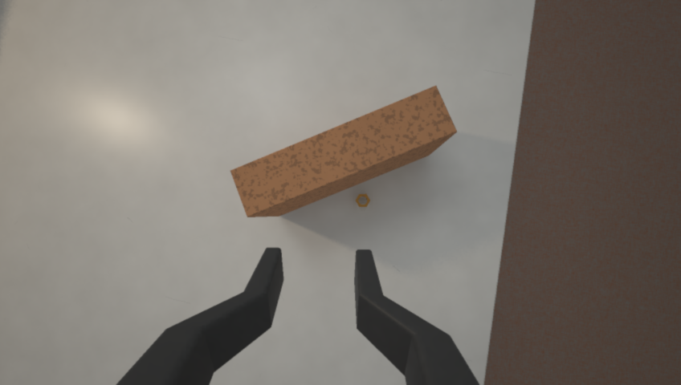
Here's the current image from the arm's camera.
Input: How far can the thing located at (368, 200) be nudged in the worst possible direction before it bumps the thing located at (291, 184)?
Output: Approx. 0.012 m
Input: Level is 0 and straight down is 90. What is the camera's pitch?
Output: Approx. 84 degrees
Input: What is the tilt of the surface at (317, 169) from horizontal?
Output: Approx. 0 degrees
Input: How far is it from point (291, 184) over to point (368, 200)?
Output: Approx. 0.123 m
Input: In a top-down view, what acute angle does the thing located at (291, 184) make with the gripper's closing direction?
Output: Approx. 23 degrees
